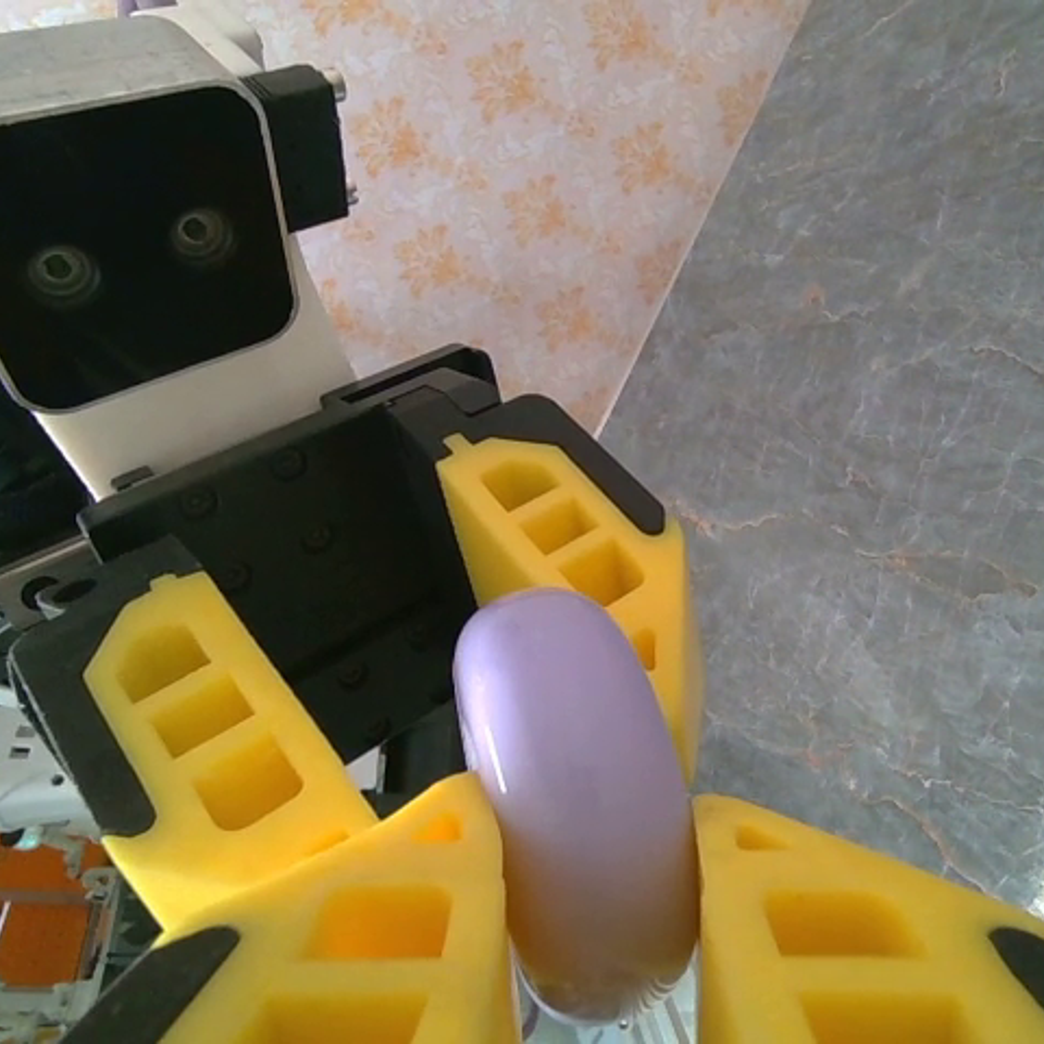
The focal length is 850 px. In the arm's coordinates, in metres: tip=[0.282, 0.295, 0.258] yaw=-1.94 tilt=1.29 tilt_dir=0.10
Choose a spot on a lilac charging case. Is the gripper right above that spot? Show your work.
Lilac charging case: pixel (560, 718)
Spot straight below the gripper: (614, 834)
Offset right in the image ≈ 0.012 m (as if seen from straight overhead; perspective puts the point's pixel left of the landing spot)
Offset up in the image ≈ 0.007 m
Image right, in the arm's axes = (cos(yaw), sin(yaw)) = (cos(-1.94), sin(-1.94)) = (-0.361, -0.933)
Image up, in the arm's axes = (-sin(yaw), cos(yaw)) = (0.933, -0.361)
Move = offset right × image right + offset up × image up = 0.012 × (-0.361, -0.933) + 0.007 × (0.933, -0.361) = (0.002, -0.014) m
Target = tip + move = (0.282, 0.295) + (0.002, -0.014) = (0.284, 0.281) m
Distance to move = √(0.002² + (-0.014)²) = 0.014 m
Lined up (within 0.02 m)? 0.014 < 0.02, so yes
